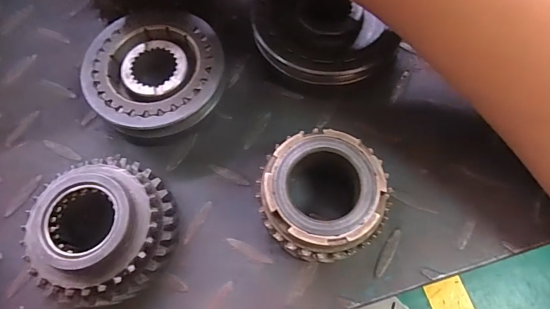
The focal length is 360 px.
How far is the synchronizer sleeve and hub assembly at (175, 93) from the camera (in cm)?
18.8
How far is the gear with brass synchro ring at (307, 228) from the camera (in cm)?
16.0
